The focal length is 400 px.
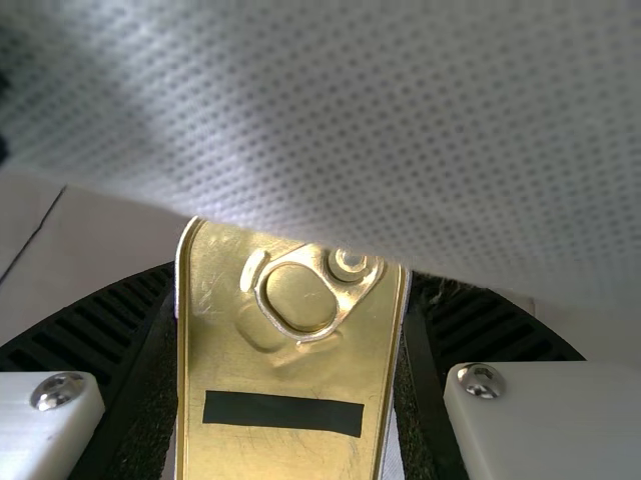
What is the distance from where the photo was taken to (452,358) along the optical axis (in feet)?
0.248

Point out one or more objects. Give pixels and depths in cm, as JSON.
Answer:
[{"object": "SPAM tin", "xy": [286, 371], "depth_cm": 9.7}]

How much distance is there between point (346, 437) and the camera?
100 mm

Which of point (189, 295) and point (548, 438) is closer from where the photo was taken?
point (548, 438)

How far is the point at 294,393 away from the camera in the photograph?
0.321ft

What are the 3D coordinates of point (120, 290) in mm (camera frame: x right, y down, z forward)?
(-48, 12, 94)

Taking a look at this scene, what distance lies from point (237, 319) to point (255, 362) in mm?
12

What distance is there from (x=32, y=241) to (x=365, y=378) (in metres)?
0.262

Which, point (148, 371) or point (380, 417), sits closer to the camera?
point (148, 371)

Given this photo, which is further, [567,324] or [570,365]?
[567,324]

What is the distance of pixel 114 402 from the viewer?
0.223 ft

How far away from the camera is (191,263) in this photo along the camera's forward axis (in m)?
0.093

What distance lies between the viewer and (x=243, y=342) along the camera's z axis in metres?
0.096

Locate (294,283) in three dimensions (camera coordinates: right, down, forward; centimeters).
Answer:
(-0.6, 1.1, 9.4)

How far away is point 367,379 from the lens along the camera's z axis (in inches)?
3.84

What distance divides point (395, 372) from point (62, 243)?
0.825ft

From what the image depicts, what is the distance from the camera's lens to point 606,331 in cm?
22.4

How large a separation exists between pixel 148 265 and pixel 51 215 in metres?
0.083
